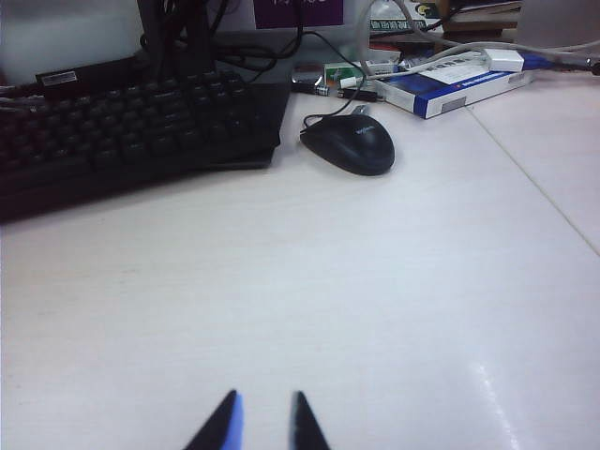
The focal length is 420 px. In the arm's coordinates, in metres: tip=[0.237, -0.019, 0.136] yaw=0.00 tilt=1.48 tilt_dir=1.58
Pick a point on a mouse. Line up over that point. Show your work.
Mouse: at (349, 144)
Spot straight below the gripper: below the picture
Offset right in the picture ≈ 0.039 m
Offset up in the picture ≈ 0.308 m
Picture right, in the arm's axes = (cos(yaw), sin(yaw)) = (cos(0.00), sin(0.00)) = (1.000, 0.000)
Picture up, in the arm's axes = (-sin(yaw), cos(yaw)) = (0.000, 1.000)
Move = offset right × picture right + offset up × picture up = 0.039 × (1.000, 0.000) + 0.308 × (0.000, 1.000) = (0.039, 0.308) m
New position = tip + move = (0.237, -0.019) + (0.039, 0.308) = (0.276, 0.289) m
Length of the move = √(0.039² + 0.308²) = 0.310 m
Lined up already (within 0.02 m)? 0.310 ≥ 0.02, so no
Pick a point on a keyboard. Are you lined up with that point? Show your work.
Keyboard: at (132, 127)
Spot straight below the gripper: below the picture
Offset right in the picture ≈ -0.157 m
Offset up in the picture ≈ 0.314 m
Picture right, in the arm's axes = (cos(yaw), sin(yaw)) = (cos(0.00), sin(0.00)) = (1.000, 0.000)
Picture up, in the arm's axes = (-sin(yaw), cos(yaw)) = (0.000, 1.000)
Move = offset right × picture right + offset up × picture up = -0.157 × (1.000, 0.000) + 0.314 × (0.000, 1.000) = (-0.157, 0.314) m
New position = tip + move = (0.237, -0.019) + (-0.157, 0.314) = (0.080, 0.295) m
Length of the move = √((-0.157)² + 0.314²) = 0.351 m
Lined up (within 0.02 m)? 0.351 ≥ 0.02, so no
